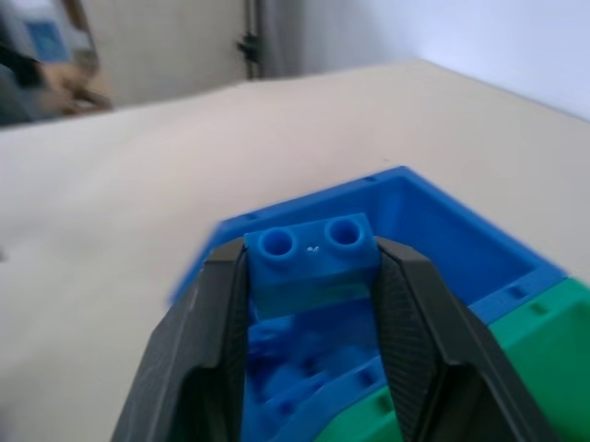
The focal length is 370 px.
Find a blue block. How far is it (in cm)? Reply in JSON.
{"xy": [314, 264], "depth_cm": 8.7}
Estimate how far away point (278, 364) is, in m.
0.20
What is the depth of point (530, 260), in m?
0.17
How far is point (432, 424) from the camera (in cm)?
6.4
